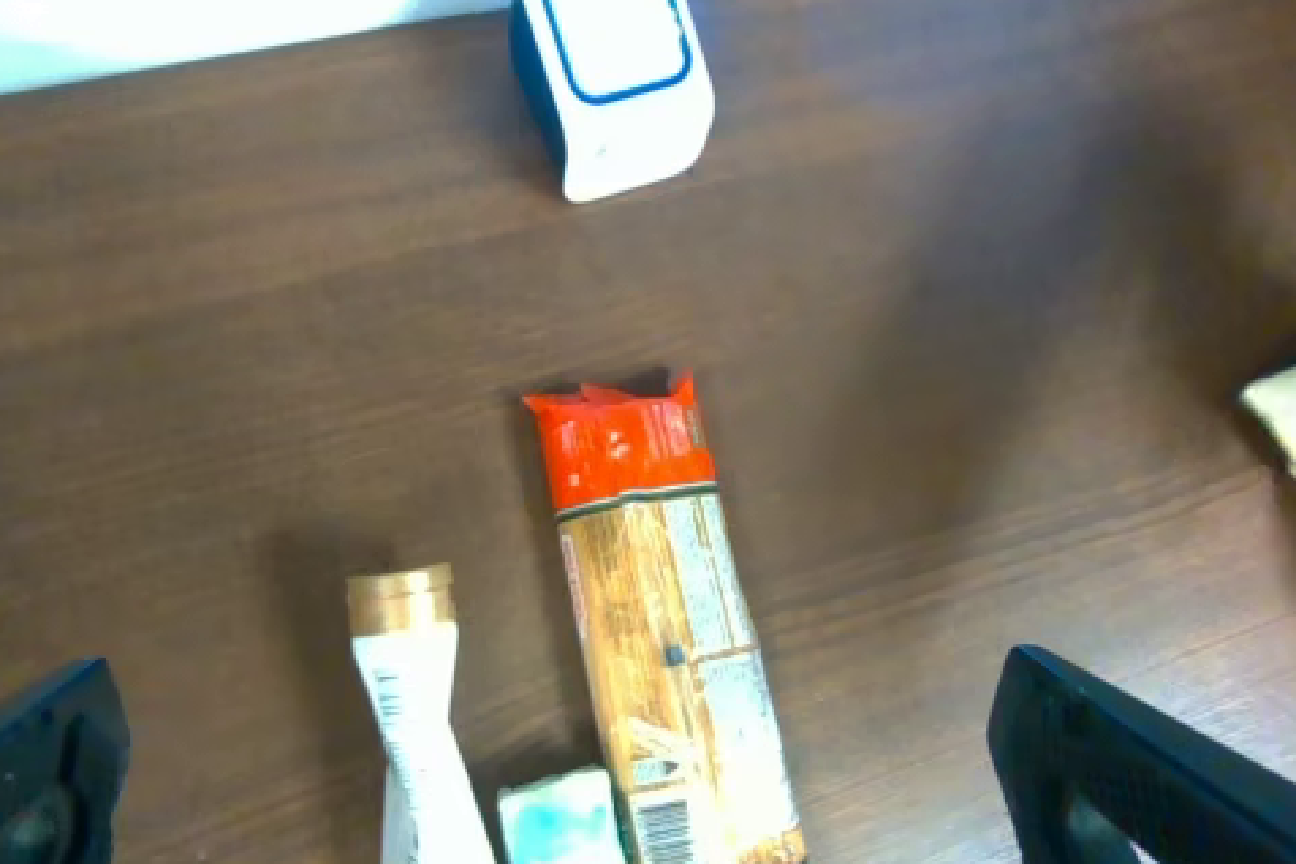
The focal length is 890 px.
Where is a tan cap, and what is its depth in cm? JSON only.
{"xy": [403, 601], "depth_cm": 38.9}
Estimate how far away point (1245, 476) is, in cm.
53.8
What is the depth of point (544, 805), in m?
0.394
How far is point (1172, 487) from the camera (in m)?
0.528
